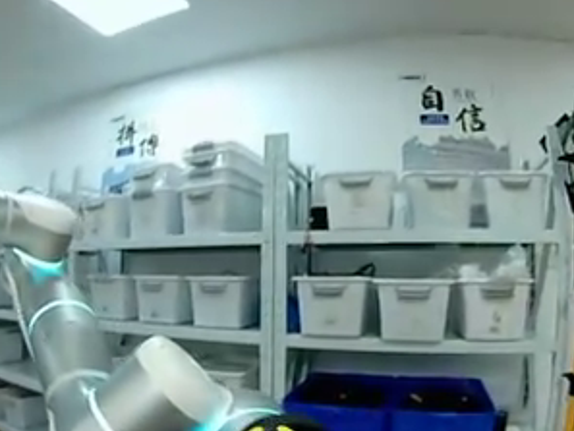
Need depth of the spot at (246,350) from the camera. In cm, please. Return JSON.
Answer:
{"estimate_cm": 211.8}
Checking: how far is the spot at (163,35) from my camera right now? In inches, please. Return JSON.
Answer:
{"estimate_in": 89.5}
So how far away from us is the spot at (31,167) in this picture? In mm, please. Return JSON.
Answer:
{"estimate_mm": 3011}
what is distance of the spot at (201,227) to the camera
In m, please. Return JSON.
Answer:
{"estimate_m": 1.814}
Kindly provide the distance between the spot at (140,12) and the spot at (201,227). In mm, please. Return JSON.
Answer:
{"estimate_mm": 1278}
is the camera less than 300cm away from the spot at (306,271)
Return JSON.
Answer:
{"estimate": true}
